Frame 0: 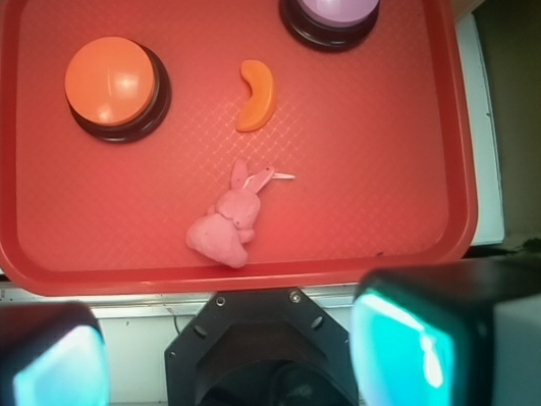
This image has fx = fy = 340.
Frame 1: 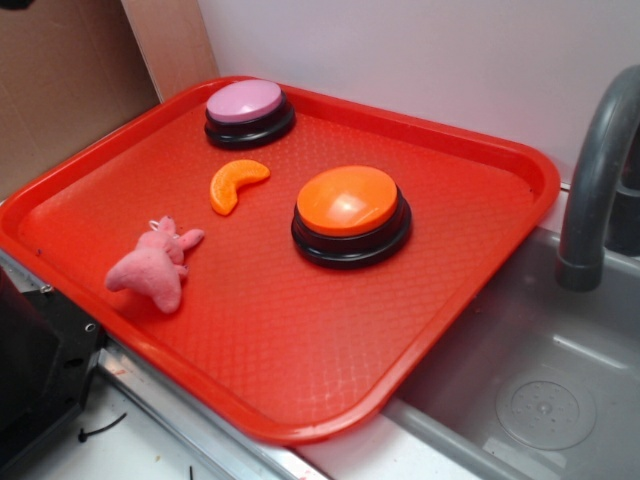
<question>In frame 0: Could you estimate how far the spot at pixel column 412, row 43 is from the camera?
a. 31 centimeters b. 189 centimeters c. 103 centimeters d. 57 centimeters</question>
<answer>a</answer>
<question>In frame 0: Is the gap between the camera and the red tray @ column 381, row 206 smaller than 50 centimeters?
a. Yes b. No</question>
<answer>a</answer>
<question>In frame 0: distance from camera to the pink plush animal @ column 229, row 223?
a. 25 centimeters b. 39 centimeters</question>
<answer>a</answer>
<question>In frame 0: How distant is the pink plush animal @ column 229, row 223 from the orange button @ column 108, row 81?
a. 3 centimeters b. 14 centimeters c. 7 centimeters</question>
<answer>b</answer>
